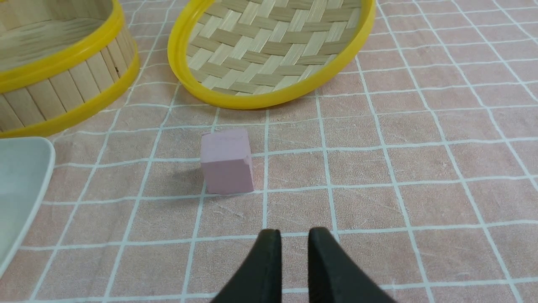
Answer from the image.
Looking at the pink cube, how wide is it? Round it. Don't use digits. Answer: four centimetres
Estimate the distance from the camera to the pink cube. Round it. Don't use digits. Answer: twenty-seven centimetres
